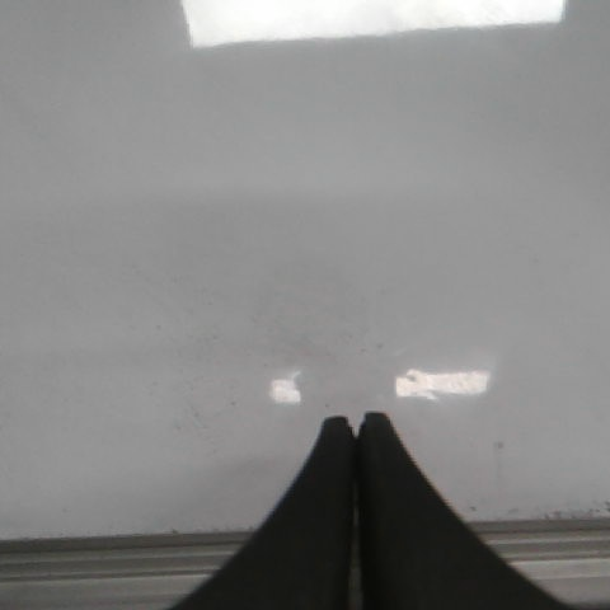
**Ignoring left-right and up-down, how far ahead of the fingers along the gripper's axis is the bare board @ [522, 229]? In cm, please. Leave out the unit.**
4

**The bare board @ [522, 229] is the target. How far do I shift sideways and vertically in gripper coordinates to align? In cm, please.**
right 4 / up 3

